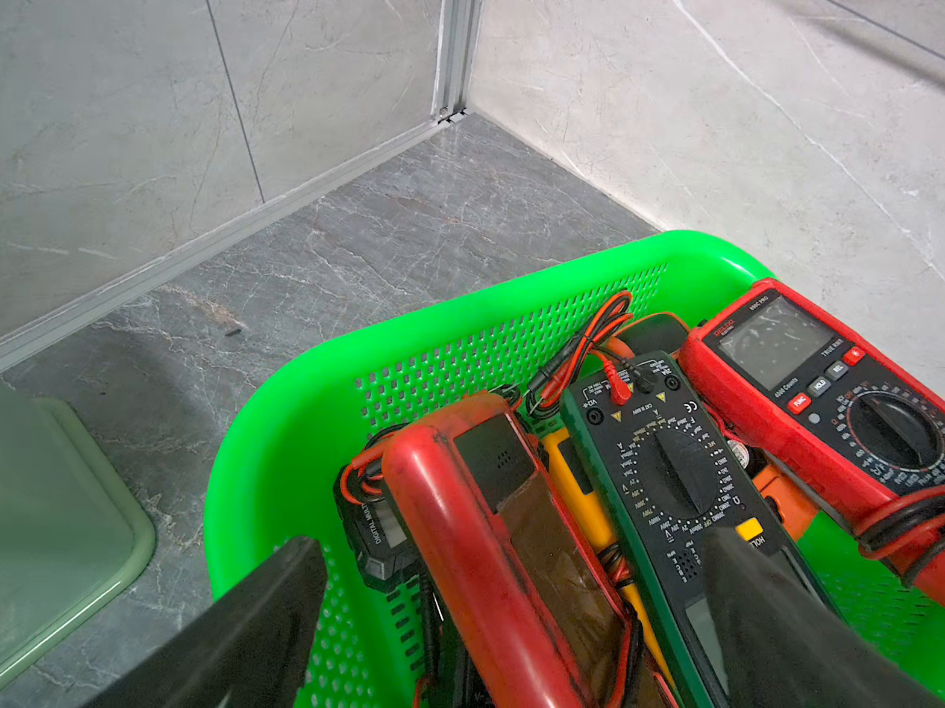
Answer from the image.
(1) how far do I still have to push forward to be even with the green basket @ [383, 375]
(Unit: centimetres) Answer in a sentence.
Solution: The forward offset of the green basket @ [383, 375] from the gripper's fingertips along the gripper's pointing direction is 11.8 cm.
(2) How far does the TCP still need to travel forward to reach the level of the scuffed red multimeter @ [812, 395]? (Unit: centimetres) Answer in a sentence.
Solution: The remaining forward travel before the fingers are even with the scuffed red multimeter @ [812, 395] is 13.2 cm.
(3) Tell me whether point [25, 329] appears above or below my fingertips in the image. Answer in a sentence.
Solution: In the image, point [25, 329] is above the fingertips.
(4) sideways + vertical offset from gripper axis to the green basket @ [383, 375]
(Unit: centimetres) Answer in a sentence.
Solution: Aligning the claw with the green basket @ [383, 375] in the gripper's own frame takes 6.8 cm left and 2.8 cm down.
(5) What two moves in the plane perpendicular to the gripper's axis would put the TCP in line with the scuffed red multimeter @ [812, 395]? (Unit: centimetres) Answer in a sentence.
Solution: To center the scuffed red multimeter @ [812, 395] on the tool axis, the gripper moves 17.5 cm right and 5.0 cm down.
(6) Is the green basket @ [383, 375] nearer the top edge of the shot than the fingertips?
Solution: Yes.
